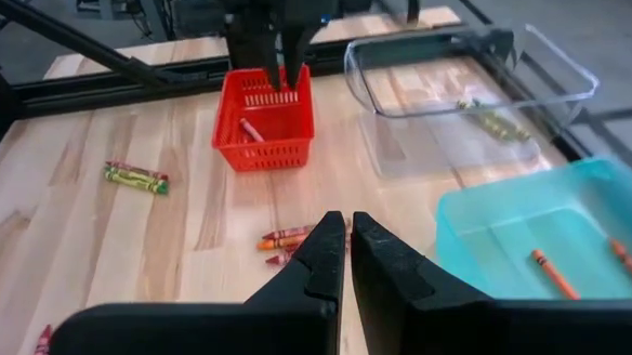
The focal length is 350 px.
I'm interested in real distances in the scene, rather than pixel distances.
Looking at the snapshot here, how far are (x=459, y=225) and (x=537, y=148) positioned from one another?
171mm

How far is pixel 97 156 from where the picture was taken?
462 millimetres

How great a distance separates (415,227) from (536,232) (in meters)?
0.120

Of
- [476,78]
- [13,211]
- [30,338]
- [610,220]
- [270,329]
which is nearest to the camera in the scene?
[270,329]

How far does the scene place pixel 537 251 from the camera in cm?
32.9

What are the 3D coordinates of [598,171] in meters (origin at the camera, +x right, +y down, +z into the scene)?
(0.273, -0.006, 0.332)

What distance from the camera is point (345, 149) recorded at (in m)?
0.445

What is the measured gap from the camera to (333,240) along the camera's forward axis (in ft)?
0.273

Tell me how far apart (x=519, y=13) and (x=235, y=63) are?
267.2 cm

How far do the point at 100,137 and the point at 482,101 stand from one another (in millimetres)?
540

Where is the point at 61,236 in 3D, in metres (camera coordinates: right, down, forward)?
(-0.276, 0.064, 0.380)

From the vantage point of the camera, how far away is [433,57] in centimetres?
57.0

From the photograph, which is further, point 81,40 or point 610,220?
point 81,40

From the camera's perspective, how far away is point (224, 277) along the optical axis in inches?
13.36

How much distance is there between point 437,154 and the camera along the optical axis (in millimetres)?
431

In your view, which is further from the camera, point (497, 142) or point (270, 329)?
point (497, 142)

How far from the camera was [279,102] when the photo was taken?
1.654ft

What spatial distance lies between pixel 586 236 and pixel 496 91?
247mm

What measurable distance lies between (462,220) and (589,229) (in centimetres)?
13.0

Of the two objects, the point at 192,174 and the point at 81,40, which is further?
the point at 81,40

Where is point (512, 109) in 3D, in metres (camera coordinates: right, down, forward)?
(0.197, -0.068, 0.345)

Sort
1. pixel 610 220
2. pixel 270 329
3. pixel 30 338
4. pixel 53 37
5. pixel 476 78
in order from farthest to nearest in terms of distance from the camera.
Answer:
pixel 476 78
pixel 53 37
pixel 610 220
pixel 30 338
pixel 270 329

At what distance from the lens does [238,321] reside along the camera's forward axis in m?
0.034
